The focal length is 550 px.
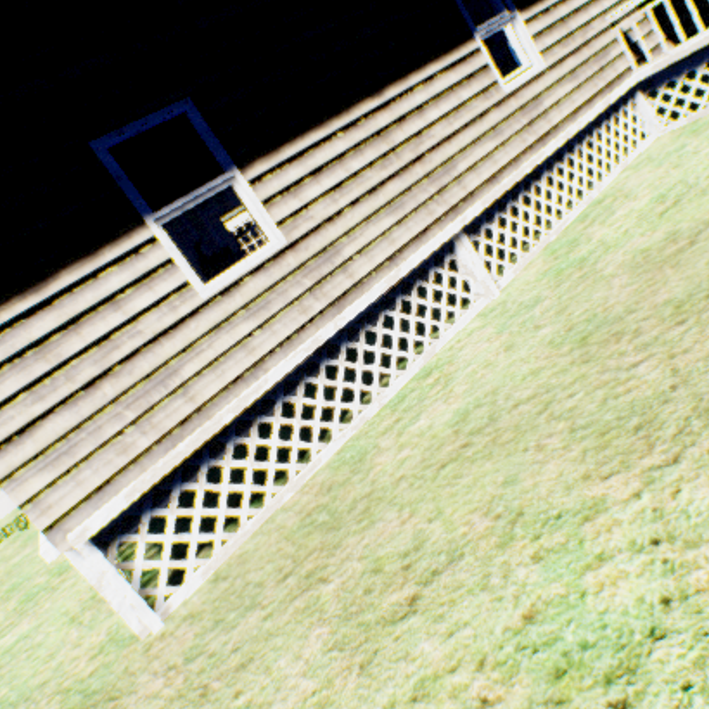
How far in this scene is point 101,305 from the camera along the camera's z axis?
15.0ft

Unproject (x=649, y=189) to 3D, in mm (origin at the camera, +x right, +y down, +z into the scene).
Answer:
(3744, -2112, 6902)

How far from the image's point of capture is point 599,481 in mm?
3044

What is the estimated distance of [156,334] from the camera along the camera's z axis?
4.77 meters

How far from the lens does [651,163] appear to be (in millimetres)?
7886

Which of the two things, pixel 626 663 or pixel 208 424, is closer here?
pixel 626 663

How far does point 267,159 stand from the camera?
542cm

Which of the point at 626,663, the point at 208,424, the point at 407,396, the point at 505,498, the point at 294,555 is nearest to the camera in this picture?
the point at 626,663

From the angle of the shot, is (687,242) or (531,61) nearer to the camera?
(687,242)

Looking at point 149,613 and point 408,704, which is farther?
point 149,613

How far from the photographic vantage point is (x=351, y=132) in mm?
5942

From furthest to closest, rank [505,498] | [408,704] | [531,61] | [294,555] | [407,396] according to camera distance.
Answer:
[531,61]
[407,396]
[294,555]
[505,498]
[408,704]

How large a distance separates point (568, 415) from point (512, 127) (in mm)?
4941

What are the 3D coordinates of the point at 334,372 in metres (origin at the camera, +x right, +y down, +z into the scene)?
(-0.29, 0.25, 8.25)

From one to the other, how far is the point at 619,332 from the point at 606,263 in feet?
5.44

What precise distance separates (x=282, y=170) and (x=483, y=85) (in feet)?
10.7

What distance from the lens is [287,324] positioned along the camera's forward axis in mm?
5388

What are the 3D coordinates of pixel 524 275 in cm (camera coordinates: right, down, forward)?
(214, -100, 687)

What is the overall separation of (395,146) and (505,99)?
209cm

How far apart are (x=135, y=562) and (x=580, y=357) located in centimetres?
396

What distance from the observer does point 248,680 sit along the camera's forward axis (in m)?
3.39

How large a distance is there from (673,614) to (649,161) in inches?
302

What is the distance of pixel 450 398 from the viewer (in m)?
5.09
